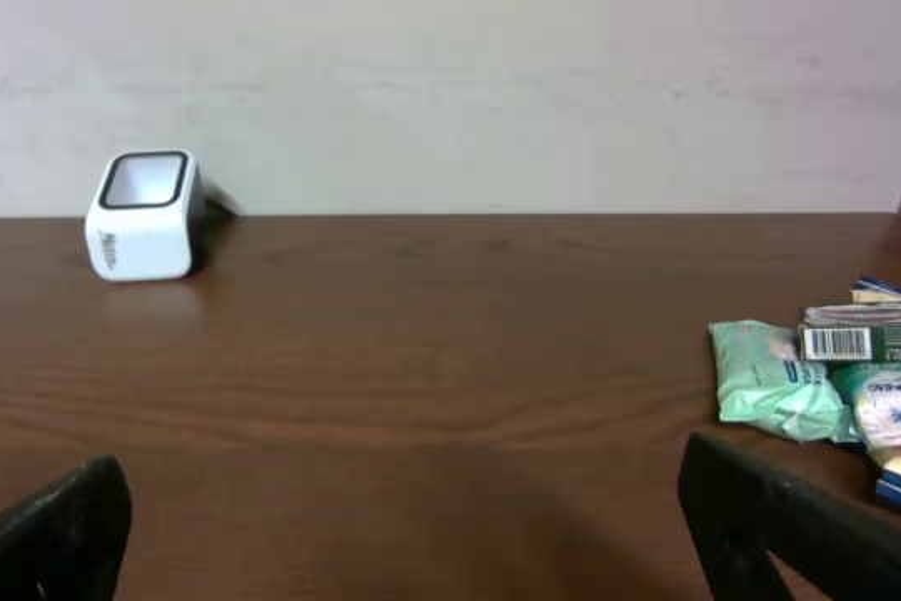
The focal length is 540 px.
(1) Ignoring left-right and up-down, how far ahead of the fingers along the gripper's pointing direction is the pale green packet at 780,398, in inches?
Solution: 7.5
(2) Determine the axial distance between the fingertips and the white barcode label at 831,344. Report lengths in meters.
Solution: 0.216
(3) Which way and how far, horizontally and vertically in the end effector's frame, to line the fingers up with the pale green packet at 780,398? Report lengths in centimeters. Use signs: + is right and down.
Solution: 22.7, 11.2
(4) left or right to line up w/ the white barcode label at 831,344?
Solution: right
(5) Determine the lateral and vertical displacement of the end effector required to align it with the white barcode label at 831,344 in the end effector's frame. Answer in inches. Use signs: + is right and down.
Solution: 10.6, 3.6
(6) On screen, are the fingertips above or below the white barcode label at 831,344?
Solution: below
